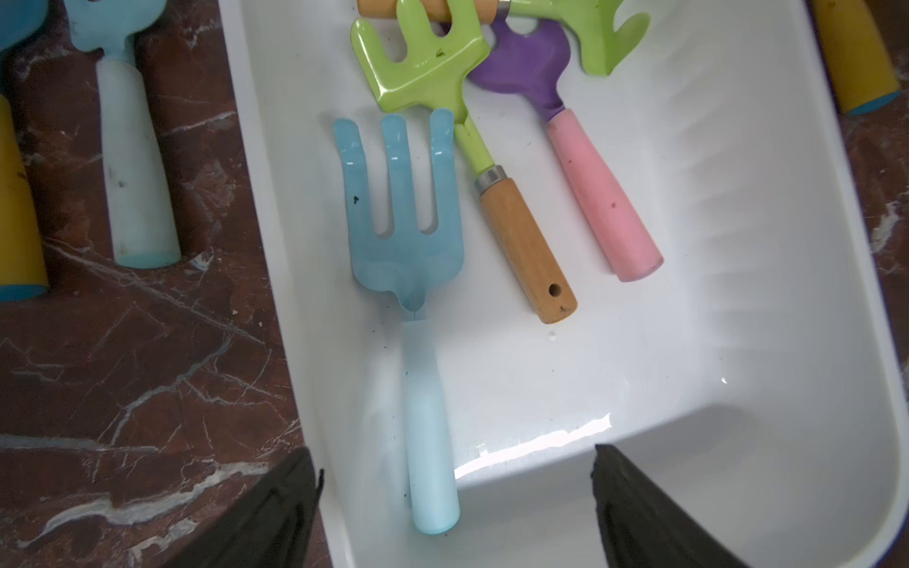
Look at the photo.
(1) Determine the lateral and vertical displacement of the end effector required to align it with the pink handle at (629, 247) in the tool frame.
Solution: Right by 0.100 meters, then up by 0.023 meters.
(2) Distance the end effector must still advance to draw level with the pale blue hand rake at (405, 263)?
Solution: 0.107 meters.
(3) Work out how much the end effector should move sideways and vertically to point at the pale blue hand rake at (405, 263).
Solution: Left by 0.027 meters, then up by 0.014 meters.
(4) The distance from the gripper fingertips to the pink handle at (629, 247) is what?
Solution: 0.148 meters.
